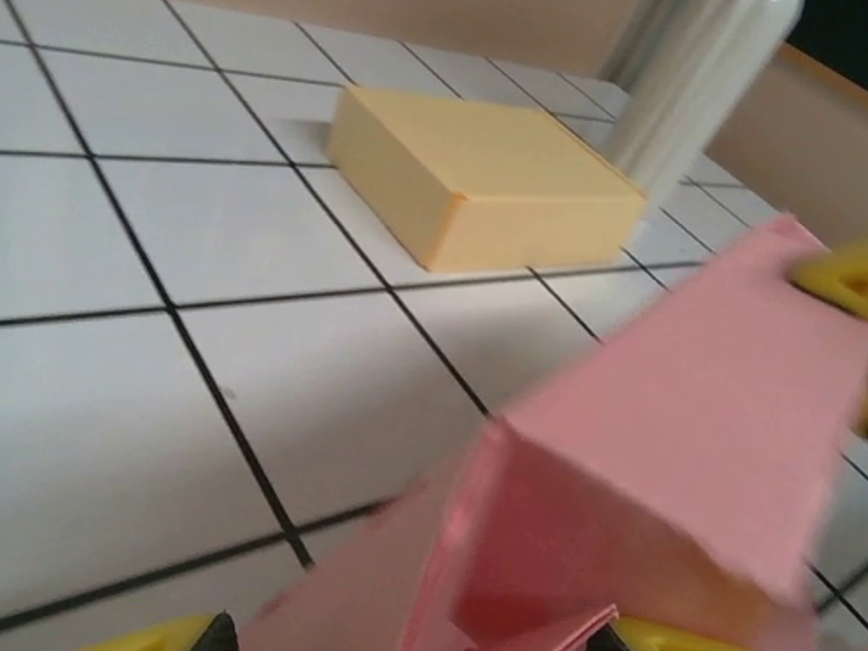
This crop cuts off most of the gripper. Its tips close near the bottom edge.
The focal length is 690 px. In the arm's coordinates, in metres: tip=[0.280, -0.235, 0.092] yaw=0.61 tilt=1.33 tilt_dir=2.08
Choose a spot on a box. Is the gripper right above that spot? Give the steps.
Box: at (669, 427)
Going straight down, the gripper lands: below the image
Error right in the image ≈ 0.027 m
Error up in the image ≈ 0.024 m
Image right, in the arm's axes = (cos(yaw), sin(yaw)) = (cos(0.61), sin(0.61)) = (0.820, 0.573)
Image up, in the arm's axes = (-sin(yaw), cos(yaw)) = (-0.573, 0.820)
Move = error right × image right + error up × image up = 0.027 × (0.820, 0.573) + 0.024 × (-0.573, 0.820) = (0.008, 0.035) m
New position = tip + move = (0.280, -0.235) + (0.008, 0.035) = (0.288, -0.200) m
Length of the move = √(0.008² + 0.035²) = 0.036 m
Lined up (within 0.02 m)? 0.036 ≥ 0.02, so no
